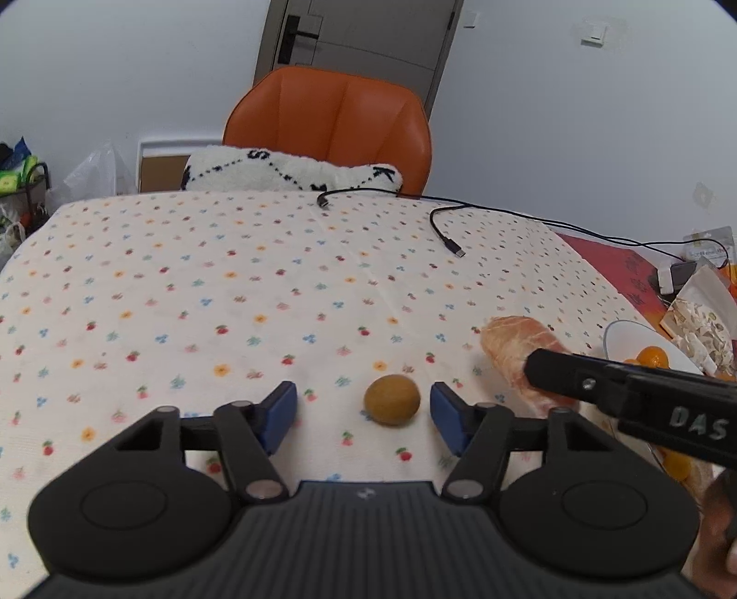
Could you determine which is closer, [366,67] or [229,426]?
[229,426]

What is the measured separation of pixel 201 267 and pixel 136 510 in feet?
0.699

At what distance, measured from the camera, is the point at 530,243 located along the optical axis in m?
0.435

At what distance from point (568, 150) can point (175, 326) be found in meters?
1.172

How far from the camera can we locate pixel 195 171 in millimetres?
609

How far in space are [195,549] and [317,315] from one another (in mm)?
183

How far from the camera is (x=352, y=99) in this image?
71.2 centimetres

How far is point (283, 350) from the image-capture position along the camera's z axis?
19.1 cm

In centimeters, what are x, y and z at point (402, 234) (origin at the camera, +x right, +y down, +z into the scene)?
(3.7, -7.6, 35.0)

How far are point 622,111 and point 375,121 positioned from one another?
2.469ft

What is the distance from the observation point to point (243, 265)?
0.245 meters

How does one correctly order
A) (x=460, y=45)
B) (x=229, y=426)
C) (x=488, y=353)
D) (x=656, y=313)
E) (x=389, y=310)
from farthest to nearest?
(x=460, y=45) → (x=656, y=313) → (x=389, y=310) → (x=488, y=353) → (x=229, y=426)

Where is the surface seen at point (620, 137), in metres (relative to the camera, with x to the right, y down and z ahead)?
(0.745, -0.502, 0.707)

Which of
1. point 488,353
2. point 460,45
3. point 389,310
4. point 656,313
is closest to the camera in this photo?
point 488,353

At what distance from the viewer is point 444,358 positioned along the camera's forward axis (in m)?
0.217

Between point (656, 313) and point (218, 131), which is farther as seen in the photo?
point (218, 131)

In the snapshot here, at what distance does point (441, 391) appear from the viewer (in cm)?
13.7

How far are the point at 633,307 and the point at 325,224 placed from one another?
0.421 m

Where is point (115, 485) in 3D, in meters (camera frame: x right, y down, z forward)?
(-0.052, 0.037, 0.049)

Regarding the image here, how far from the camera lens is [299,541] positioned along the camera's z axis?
4.6cm

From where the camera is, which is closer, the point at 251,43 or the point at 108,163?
the point at 108,163

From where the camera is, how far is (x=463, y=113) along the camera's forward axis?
1321mm

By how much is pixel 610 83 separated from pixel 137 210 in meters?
1.211
